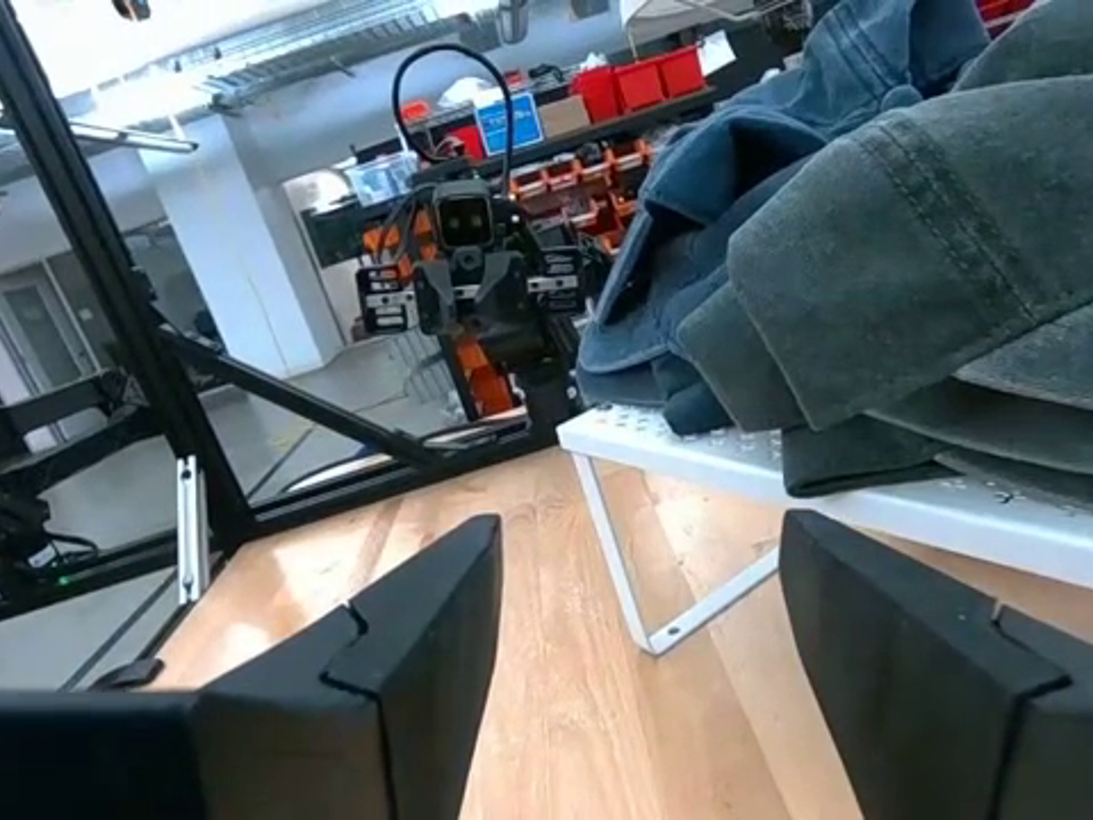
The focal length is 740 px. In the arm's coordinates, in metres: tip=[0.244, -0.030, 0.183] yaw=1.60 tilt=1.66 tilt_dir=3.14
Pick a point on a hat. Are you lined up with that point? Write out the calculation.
Hat: pixel (1028, 240)
Where the gripper would land if it went straight down: below the picture
Offset right in the picture ≈ 0.101 m
Offset up in the picture ≈ 0.066 m
Picture right, in the arm's axes = (cos(yaw), sin(yaw)) = (cos(1.60), sin(1.60)) = (-0.029, 1.000)
Picture up, in the arm's axes = (-sin(yaw), cos(yaw)) = (-1.000, -0.029)
Move = offset right × picture right + offset up × picture up = 0.101 × (-0.029, 1.000) + 0.066 × (-1.000, -0.029) = (-0.069, 0.099) m
New position = tip + move = (0.244, -0.030) + (-0.069, 0.099) = (0.175, 0.069) m
Distance to move = √((-0.069)² + 0.099²) = 0.121 m
Lined up (within 0.02 m)? 0.121 ≥ 0.02, so no
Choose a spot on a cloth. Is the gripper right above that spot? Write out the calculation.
Cloth: pixel (891, 46)
Where the gripper would land if it went straight down: below the picture
Offset right in the picture ≈ 0.148 m
Offset up in the picture ≈ 0.218 m
Picture right, in the arm's axes = (cos(yaw), sin(yaw)) = (cos(1.60), sin(1.60)) = (-0.029, 1.000)
Picture up, in the arm's axes = (-sin(yaw), cos(yaw)) = (-1.000, -0.029)
Move = offset right × picture right + offset up × picture up = 0.148 × (-0.029, 1.000) + 0.218 × (-1.000, -0.029) = (-0.222, 0.142) m
New position = tip + move = (0.244, -0.030) + (-0.222, 0.142) = (0.022, 0.112) m
Distance to move = √((-0.222)² + 0.142²) = 0.264 m
Lined up (within 0.02 m)? 0.264 ≥ 0.02, so no
